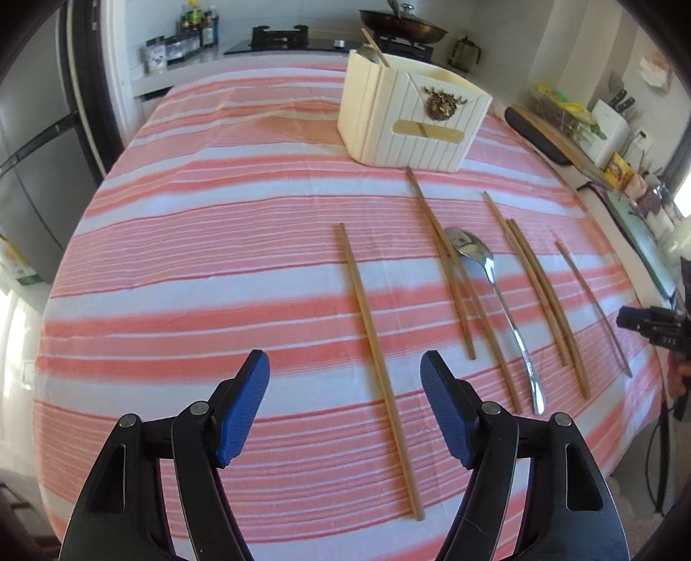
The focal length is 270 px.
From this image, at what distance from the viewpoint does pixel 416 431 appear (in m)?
0.15

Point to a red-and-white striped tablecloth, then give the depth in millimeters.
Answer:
[194, 268], 186 millimeters

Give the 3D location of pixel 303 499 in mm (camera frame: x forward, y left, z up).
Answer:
(116, 23, -123)

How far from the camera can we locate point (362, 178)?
0.889 ft

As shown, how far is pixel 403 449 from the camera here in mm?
139

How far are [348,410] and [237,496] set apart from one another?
0.294ft

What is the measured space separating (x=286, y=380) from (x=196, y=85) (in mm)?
656

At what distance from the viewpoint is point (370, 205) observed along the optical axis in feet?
0.82

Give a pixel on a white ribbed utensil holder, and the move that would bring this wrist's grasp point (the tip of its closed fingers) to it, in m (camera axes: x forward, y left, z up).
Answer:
(410,116), offset (0.105, -0.072, 0.215)

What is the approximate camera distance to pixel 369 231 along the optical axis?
0.23 meters

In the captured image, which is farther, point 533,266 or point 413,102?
point 533,266

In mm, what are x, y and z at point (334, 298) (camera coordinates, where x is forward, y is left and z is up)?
(191, 6, -9)

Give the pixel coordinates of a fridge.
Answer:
(34, 151)

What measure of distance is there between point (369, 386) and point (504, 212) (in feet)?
0.93

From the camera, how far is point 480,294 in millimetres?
213

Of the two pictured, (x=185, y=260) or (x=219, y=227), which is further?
(x=219, y=227)

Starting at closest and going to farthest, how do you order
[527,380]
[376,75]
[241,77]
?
[527,380] → [376,75] → [241,77]

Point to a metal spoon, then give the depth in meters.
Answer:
(496, 294), 0.212 meters

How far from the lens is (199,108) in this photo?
352 mm

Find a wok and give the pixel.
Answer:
(406,23)

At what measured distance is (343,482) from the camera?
0.12 metres
